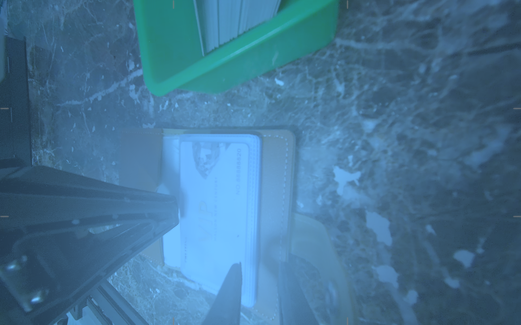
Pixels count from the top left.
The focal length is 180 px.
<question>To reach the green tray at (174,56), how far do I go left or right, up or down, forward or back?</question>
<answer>0.045 m left; 0.094 m up; 0.056 m forward</answer>
